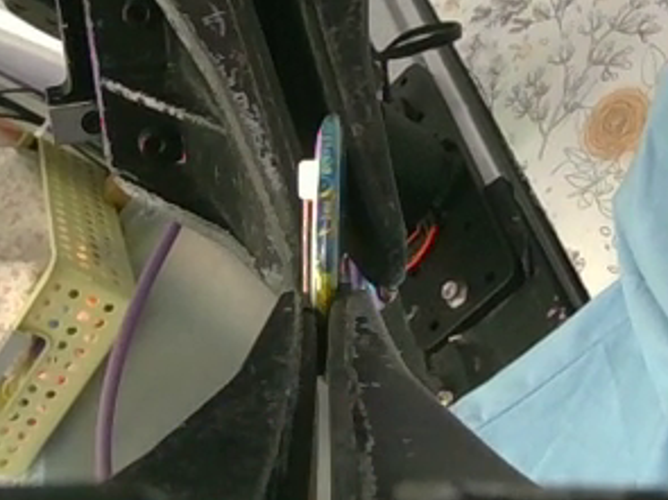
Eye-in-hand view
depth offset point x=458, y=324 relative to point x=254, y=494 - 42.6 cm.
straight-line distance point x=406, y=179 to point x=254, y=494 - 49.0 cm.
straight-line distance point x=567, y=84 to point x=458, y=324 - 14.3 cm.
